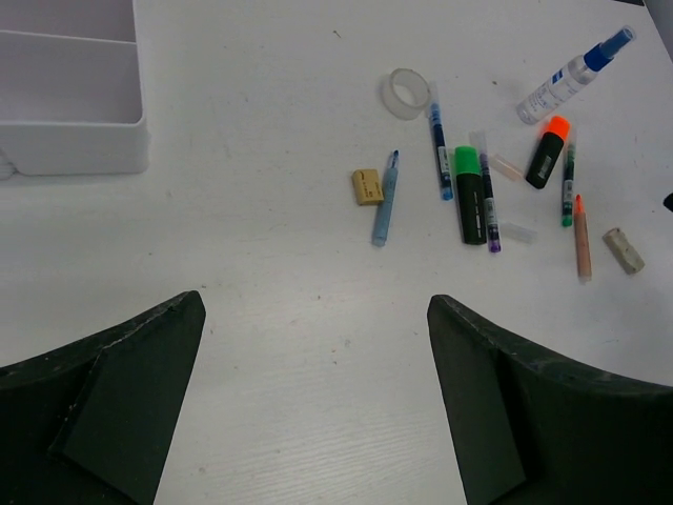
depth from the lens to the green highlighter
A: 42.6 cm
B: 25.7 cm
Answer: A: 42.6 cm
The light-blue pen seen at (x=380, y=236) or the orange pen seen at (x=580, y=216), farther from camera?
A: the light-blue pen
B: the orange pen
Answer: B: the orange pen
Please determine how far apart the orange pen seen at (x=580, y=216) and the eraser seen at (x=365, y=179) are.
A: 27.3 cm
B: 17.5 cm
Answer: A: 27.3 cm
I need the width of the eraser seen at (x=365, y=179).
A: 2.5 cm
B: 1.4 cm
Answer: A: 2.5 cm
